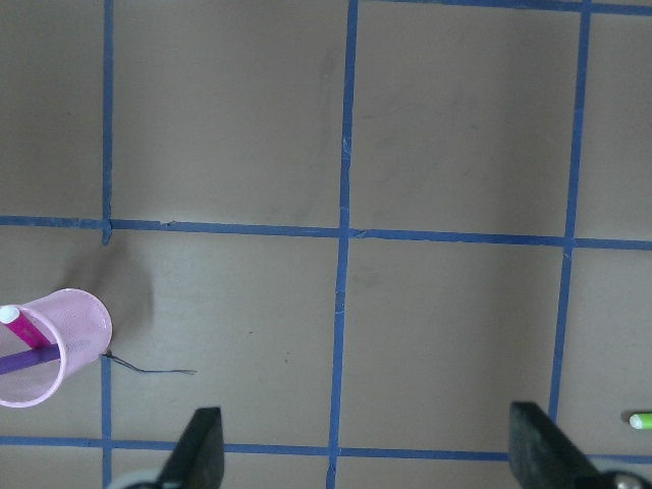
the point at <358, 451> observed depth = 51.7 centimeters
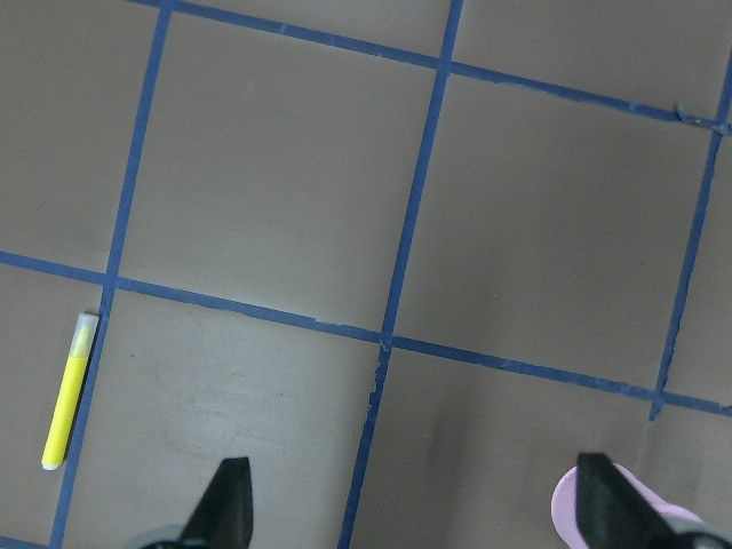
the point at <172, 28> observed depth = 45.1 centimeters
